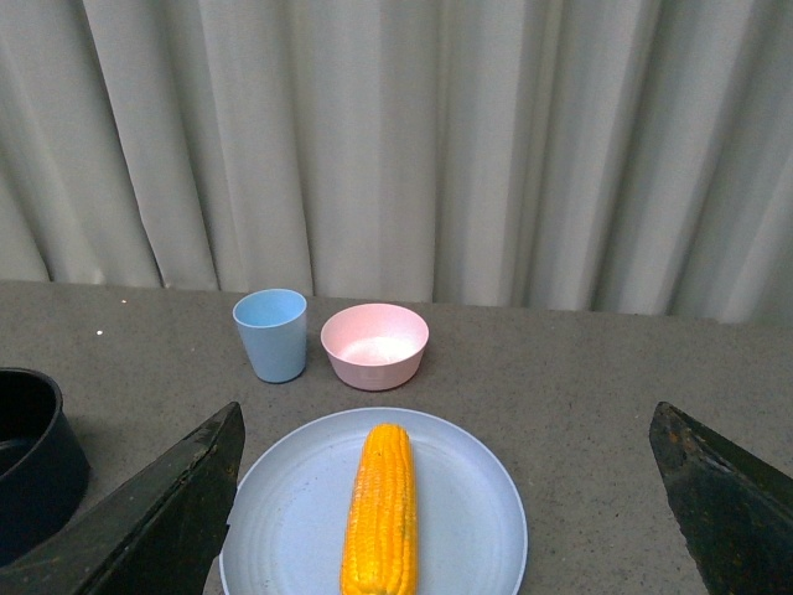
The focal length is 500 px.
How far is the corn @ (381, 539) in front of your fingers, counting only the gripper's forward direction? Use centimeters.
12.8 cm
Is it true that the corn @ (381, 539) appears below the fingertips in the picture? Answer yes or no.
Yes
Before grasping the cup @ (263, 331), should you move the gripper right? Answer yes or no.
No
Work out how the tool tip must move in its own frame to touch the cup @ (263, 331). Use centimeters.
Left: 14.5 cm, down: 20.7 cm, forward: 34.5 cm
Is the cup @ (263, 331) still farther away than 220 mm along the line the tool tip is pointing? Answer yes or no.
Yes
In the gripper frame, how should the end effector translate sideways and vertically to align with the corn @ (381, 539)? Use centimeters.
Left: 1.9 cm, down: 23.0 cm
